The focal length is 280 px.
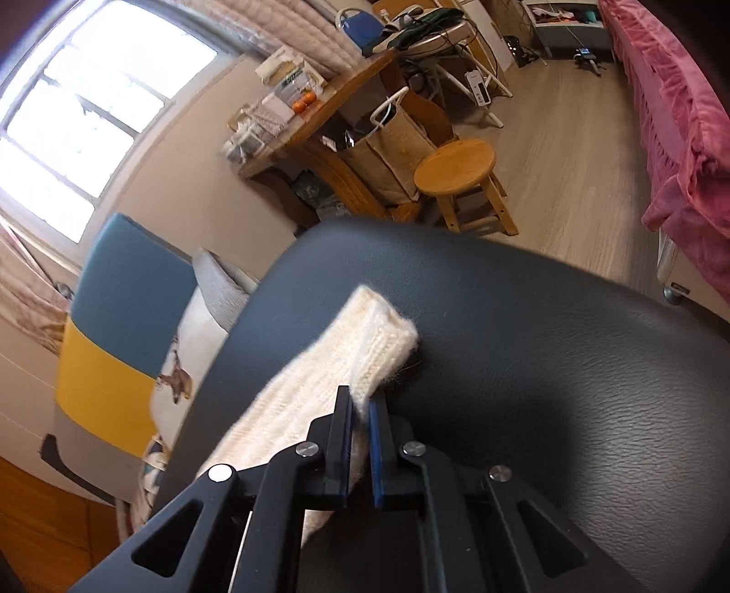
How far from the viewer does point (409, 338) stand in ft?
0.44

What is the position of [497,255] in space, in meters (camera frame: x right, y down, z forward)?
(0.075, -0.034, 0.139)

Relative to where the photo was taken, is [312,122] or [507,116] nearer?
[312,122]

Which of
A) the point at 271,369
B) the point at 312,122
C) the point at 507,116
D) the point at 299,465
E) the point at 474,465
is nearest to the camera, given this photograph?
the point at 299,465

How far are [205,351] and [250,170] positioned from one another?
2.028 ft

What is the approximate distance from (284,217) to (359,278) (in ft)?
3.40

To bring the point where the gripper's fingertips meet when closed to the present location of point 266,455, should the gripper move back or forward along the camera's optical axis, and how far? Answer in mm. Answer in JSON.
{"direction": "forward", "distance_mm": 40}

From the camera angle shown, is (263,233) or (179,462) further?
(263,233)

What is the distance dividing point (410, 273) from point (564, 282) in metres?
0.09

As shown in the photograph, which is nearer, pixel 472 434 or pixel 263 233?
pixel 472 434

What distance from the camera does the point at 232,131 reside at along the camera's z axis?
83.4 centimetres

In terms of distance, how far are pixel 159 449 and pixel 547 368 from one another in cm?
107.5

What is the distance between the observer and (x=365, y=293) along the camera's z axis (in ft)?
0.57

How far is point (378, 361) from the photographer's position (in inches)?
5.04

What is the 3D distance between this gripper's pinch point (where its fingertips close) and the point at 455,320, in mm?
59

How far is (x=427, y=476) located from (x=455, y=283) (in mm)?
106

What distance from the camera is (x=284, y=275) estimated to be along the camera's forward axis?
279mm

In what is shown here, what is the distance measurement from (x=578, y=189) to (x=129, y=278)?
1387 mm

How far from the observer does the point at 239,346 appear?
0.908 feet

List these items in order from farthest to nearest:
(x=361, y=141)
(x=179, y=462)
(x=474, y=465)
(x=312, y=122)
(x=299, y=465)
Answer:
(x=361, y=141) > (x=312, y=122) > (x=179, y=462) > (x=474, y=465) > (x=299, y=465)

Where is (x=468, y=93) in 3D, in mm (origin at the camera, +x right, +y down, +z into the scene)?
(456, -939, 828)

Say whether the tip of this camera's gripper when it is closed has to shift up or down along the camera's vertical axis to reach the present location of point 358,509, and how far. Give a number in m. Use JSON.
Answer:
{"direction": "down", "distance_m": 0.059}

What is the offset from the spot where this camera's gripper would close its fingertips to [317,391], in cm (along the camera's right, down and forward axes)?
(-2.6, 0.7, 3.5)

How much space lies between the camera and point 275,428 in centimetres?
17.4

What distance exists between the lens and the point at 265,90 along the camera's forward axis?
2.709 feet

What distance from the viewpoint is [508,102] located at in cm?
91.9

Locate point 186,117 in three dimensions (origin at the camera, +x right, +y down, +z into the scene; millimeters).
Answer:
(-667, -774, 725)
